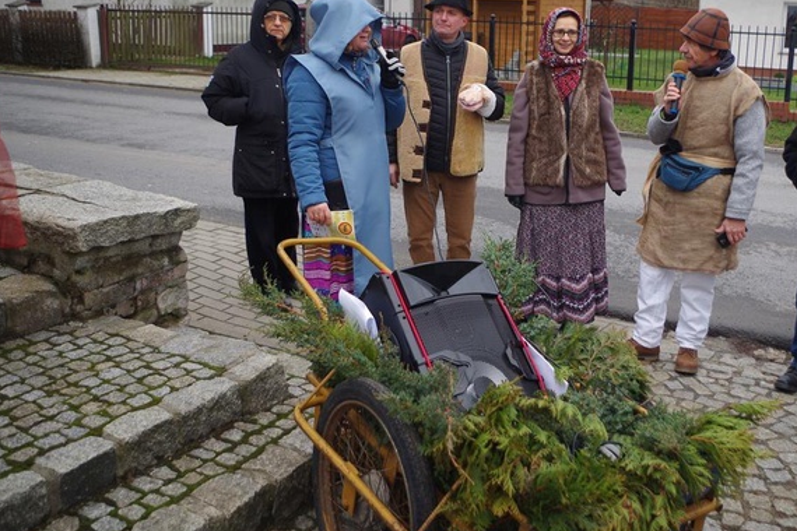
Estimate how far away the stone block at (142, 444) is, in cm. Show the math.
Edges: (116, 450), (179, 424)
Real size: about 26.9 cm
Size in the image = sqrt((179 - 116)^2 + (450 - 424)^2) = 68 px
Focal length: about 850 px
Distance from the camera = focal length * real size / size in the image = 850 * 26.9 / 68 = 336.2 cm
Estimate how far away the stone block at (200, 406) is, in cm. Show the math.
Edges: (169, 413), (235, 383)
Real size: about 30.8 cm
Size in the image = sqrt((235 - 169)^2 + (413 - 383)^2) = 72 px
Distance from the camera = focal length * real size / size in the image = 850 * 30.8 / 72 = 363.6 cm
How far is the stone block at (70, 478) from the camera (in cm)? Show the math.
Edges: (47, 484), (116, 450)
Real size: about 28.0 cm
Size in the image = sqrt((116 - 47)^2 + (484 - 450)^2) = 77 px
Distance from the camera = focal length * real size / size in the image = 850 * 28.0 / 77 = 309.1 cm
